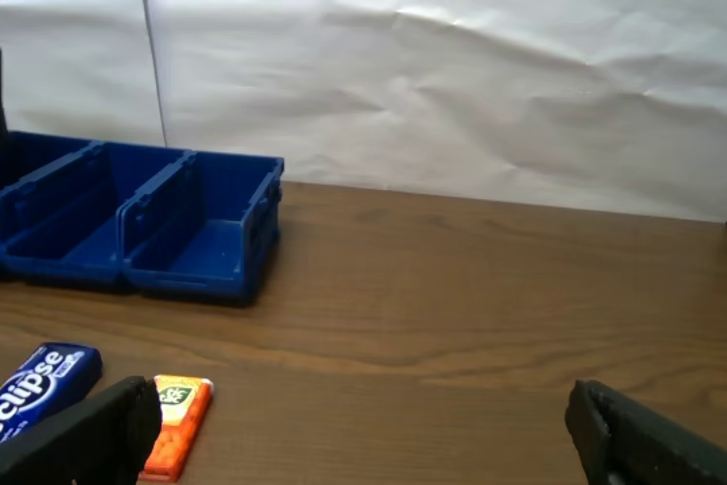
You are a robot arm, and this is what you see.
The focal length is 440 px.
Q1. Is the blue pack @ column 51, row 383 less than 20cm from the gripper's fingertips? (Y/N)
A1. N.

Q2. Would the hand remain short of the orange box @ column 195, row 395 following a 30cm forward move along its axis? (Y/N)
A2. N.

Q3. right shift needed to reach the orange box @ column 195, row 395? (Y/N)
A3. N.

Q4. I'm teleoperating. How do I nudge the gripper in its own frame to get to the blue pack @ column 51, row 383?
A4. Left: 19.0cm, down: 12.0cm and forward: 11.3cm.

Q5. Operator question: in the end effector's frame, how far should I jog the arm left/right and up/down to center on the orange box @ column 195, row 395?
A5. Left: 11.0cm and down: 13.8cm.

